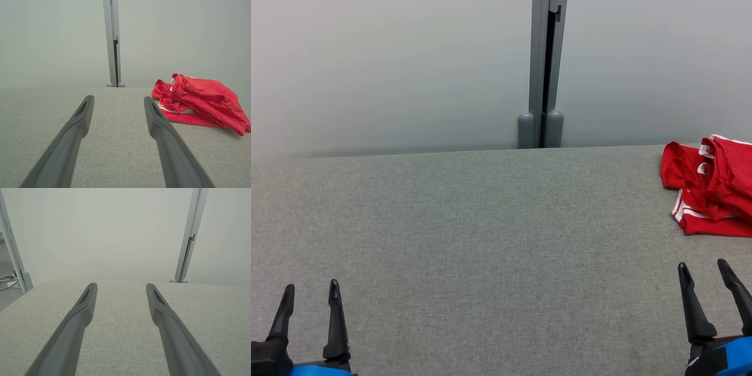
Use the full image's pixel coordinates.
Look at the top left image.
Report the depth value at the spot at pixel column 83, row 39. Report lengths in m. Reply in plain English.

It's 0.666 m away.

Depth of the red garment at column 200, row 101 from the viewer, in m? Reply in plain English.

Depth: 0.279 m.

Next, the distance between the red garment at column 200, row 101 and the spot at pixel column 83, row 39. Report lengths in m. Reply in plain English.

About 0.623 m, straight-line.

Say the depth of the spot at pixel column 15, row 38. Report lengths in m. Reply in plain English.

It's 0.695 m away.

